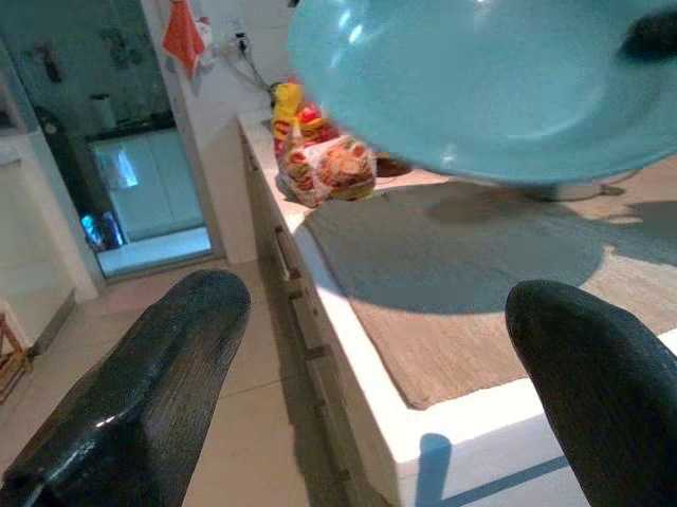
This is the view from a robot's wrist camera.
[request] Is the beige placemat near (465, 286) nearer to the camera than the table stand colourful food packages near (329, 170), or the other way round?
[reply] the beige placemat
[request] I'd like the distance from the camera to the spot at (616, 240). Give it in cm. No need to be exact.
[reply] 32 cm
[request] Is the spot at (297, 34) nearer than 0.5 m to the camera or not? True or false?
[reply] true
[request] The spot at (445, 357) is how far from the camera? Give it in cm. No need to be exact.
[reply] 24 cm
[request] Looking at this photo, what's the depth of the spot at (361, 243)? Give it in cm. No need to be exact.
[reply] 38 cm
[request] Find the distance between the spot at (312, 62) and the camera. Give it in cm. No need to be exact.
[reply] 24 cm
